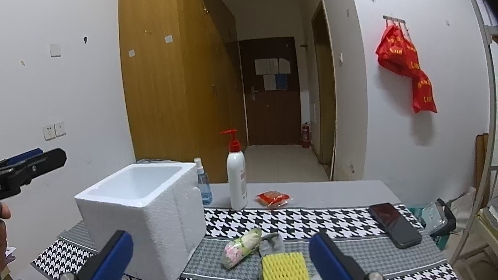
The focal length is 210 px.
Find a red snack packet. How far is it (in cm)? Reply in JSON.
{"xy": [272, 198], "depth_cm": 53.1}
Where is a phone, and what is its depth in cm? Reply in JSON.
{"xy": [394, 220], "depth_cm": 36.0}
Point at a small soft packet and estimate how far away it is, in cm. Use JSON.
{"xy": [241, 247], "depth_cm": 35.6}
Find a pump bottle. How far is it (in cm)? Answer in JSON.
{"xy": [237, 178], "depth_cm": 50.8}
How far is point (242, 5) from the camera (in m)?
2.84
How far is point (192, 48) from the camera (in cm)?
158.7
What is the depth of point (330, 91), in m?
2.39
